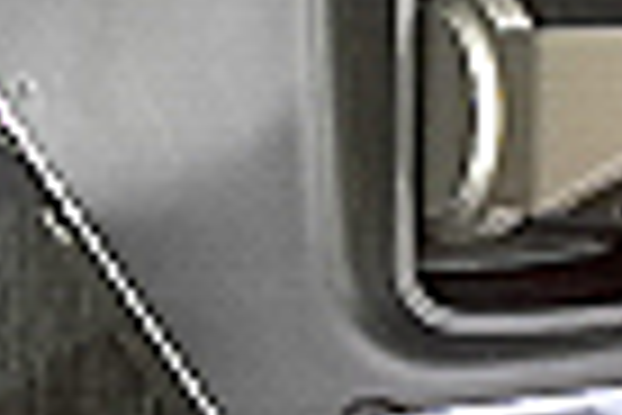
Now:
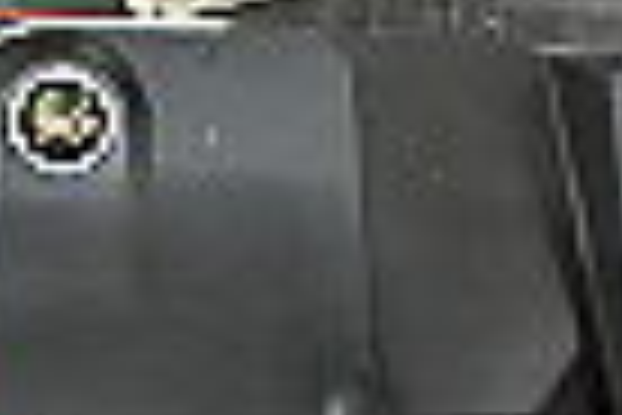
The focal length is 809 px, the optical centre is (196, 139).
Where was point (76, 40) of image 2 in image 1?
out of view
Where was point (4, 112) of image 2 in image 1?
out of view
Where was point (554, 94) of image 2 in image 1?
out of view
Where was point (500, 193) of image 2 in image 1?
out of view
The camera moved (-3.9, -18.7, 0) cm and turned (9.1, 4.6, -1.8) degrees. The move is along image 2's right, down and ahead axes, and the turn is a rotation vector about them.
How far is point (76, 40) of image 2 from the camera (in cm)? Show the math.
Match in image 1: out of view, so can't triangulate
Depth: about 42.3 cm
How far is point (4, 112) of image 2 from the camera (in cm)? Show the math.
Match in image 1: out of view, so can't triangulate
Depth: about 40.3 cm
